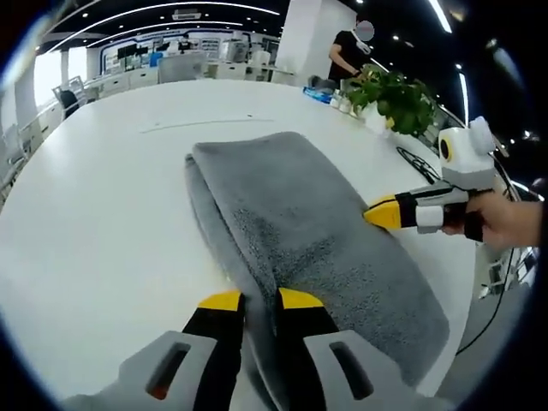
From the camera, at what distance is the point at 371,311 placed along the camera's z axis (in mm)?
107

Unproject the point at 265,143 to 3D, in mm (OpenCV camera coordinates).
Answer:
(-3, -86, 229)

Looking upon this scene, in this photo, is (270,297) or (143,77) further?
(143,77)

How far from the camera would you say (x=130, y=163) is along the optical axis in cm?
19.0

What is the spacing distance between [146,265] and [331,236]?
158mm

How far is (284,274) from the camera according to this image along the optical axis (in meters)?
0.12

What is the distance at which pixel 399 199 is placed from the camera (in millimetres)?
158

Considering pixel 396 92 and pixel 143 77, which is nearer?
pixel 396 92

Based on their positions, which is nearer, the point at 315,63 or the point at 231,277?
the point at 231,277

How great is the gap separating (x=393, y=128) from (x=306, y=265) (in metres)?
0.64

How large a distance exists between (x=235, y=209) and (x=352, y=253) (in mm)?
107

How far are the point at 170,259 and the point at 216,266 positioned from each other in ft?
0.13

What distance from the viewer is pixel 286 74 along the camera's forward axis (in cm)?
254.1

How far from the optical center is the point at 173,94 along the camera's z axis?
43.8 centimetres

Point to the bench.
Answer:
[94, 214]

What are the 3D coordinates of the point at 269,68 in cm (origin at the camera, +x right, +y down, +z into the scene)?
(1.8, -210.8, 211.7)

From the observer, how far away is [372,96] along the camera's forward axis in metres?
0.46

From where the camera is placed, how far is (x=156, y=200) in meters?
0.16
